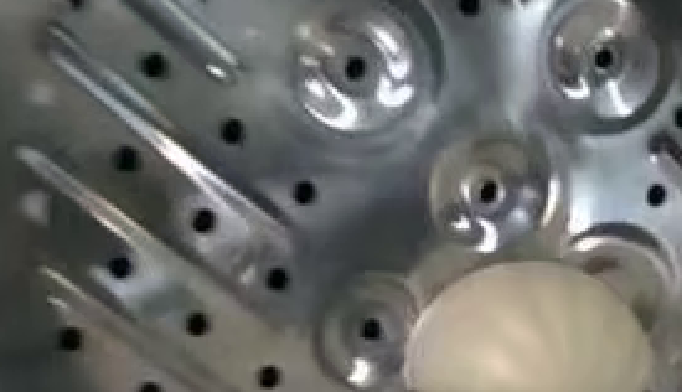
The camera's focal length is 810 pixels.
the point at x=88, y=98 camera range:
20.9 cm.
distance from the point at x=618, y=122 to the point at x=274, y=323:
11.1 cm.
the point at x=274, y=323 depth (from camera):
22.2 cm.
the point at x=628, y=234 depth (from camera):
22.9 cm.
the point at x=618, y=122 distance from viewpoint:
22.4 cm.
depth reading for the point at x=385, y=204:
22.0 cm.
